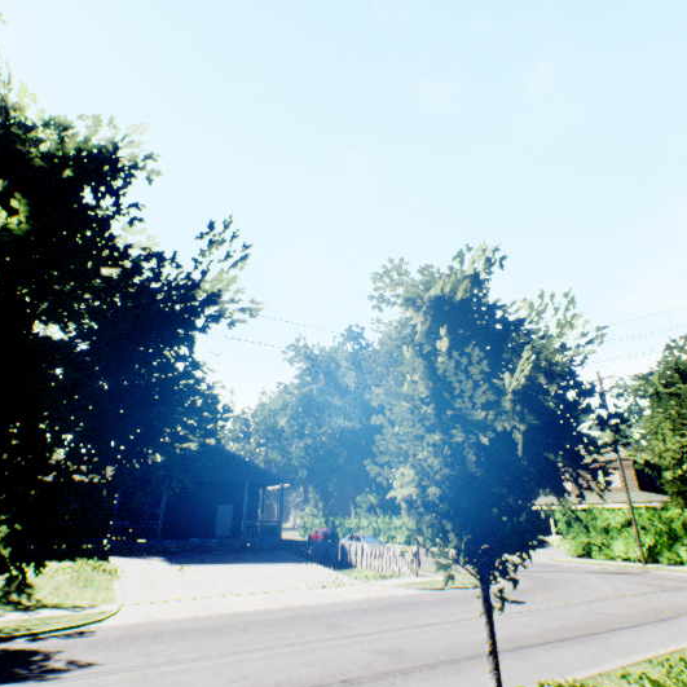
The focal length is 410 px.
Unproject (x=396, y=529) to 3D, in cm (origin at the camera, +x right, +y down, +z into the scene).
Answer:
(591, 2079, 4542)

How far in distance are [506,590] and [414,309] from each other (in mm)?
15239

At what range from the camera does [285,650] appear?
357 inches

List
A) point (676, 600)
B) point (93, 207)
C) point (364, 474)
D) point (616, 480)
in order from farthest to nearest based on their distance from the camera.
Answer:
point (364, 474) > point (616, 480) > point (676, 600) > point (93, 207)

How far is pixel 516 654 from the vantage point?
8.75 meters

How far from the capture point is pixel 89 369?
3.53 m

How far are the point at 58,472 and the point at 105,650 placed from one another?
8.60m

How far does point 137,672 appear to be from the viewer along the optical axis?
307 inches

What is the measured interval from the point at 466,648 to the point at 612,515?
2417cm

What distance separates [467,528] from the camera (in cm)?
575

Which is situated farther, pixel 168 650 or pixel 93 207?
pixel 168 650

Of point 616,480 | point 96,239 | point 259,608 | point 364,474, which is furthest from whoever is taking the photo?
point 364,474

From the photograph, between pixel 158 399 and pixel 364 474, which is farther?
pixel 364 474

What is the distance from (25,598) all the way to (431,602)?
1444cm

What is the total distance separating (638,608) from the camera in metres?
13.0

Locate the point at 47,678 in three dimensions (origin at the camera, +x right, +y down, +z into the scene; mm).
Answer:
(-5438, 6175, 7512)

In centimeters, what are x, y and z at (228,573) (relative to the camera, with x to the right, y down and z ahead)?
(-543, 1093, 1936)

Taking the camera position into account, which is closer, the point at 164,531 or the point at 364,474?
the point at 164,531

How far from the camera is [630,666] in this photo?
7620 millimetres

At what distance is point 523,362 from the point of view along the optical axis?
18.8ft

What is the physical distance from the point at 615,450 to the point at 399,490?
3165 millimetres

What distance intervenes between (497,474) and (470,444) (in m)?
0.56

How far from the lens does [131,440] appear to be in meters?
4.14
